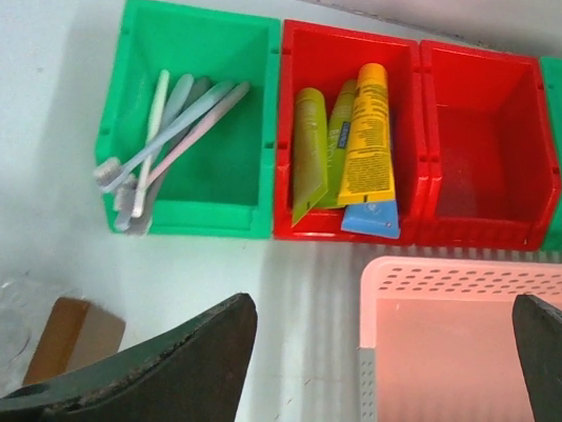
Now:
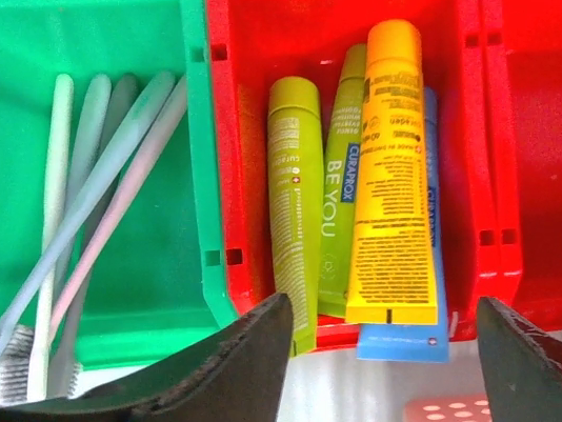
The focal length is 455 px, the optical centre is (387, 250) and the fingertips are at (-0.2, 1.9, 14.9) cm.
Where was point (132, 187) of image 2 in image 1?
[203, 128]
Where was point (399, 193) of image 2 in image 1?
[375, 135]
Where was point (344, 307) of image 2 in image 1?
[336, 200]
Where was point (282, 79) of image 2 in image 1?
[307, 88]
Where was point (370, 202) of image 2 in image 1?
[358, 140]
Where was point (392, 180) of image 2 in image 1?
[371, 129]
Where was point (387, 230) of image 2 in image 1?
[367, 154]
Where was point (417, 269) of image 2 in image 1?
[383, 172]
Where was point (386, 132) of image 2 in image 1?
[369, 108]
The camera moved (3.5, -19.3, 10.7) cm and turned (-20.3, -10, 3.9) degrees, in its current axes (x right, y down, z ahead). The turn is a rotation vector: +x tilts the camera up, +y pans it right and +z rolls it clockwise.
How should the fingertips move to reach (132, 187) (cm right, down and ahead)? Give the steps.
Same point in image 1: (203, 128)
Lens distortion: small
With the camera's turn undone = (203, 128) rotated by (20.3, 10, -3.9) degrees = (254, -45)
Parallax in y = -45 - 187 = -232 px
Pixels from centre = -45 - 250 = -295 px
Depth = (focal length * move down - pixels from centre * move ahead) / parallax = (455 * (-19.3) - (-295) * 10.7) / (-232) = (-8781.5 - (-3156.5)) / (-232) = -5625 / (-232) = 24.2 cm
Right of the camera = (x - centre x) * depth / focal length = (132 - 387) * 24.2 / 455 = -13.6 cm
Down from the camera = (y - centre y) * depth / focal length = (187 - 250) * 24.2 / 455 = -3.4 cm
From the fingertips = (right, down, depth) - fingertips = (-13.6, -3.4, 24.2) - (-0.2, 1.9, 14.9) = (-13.4, -5.3, 9.3) cm
Between the fingers? no
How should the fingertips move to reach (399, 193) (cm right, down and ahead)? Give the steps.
Same point in image 1: (375, 135)
Lens distortion: small
With the camera's turn undone = (375, 135) rotated by (20.3, 10, -3.9) degrees = (445, -67)
Parallax in y = -67 - 193 = -260 px
Pixels from centre = -67 - 250 = -317 px
Depth = (focal length * move down - pixels from centre * move ahead) / parallax = (455 * (-19.3) - (-317) * 10.7) / (-260) = (-8781.5 - (-3391.9)) / (-260) = -5389.6 / (-260) = 20.7 cm
Right of the camera = (x - centre x) * depth / focal length = (399 - 387) * 20.7 / 455 = 0.5 cm
Down from the camera = (y - centre y) * depth / focal length = (193 - 250) * 20.7 / 455 = -2.6 cm
From the fingertips = (right, down, depth) - fingertips = (0.5, -2.6, 20.7) - (-0.2, 1.9, 14.9) = (0.7, -4.5, 5.8) cm
Between the fingers? no
